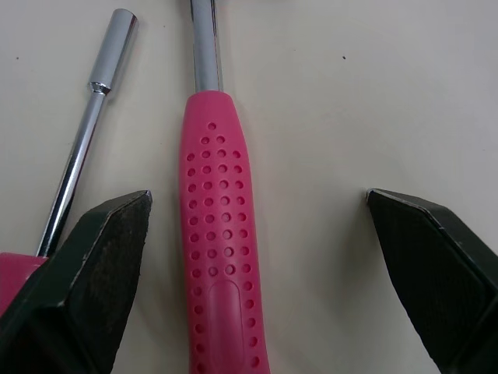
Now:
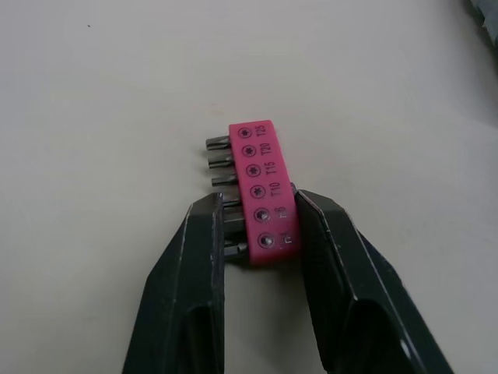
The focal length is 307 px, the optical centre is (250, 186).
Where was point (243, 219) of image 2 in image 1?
moved
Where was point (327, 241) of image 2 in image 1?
on the gripper
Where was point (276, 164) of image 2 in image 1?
moved
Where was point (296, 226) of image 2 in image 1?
moved
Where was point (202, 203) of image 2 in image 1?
on the gripper
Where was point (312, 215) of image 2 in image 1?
on the gripper
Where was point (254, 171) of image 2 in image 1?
moved
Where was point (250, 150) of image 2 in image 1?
moved
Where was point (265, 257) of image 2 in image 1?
moved
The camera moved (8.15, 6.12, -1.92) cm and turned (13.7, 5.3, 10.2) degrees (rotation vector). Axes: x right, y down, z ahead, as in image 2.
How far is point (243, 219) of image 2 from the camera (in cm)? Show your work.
Match in image 1: it moved, so can't triangulate
Estimated depth ≈ 9.0 cm
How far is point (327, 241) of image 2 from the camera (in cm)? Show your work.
Match in image 1: it moves with the camera, so can't triangulate
Estimated depth ≈ 6.7 cm
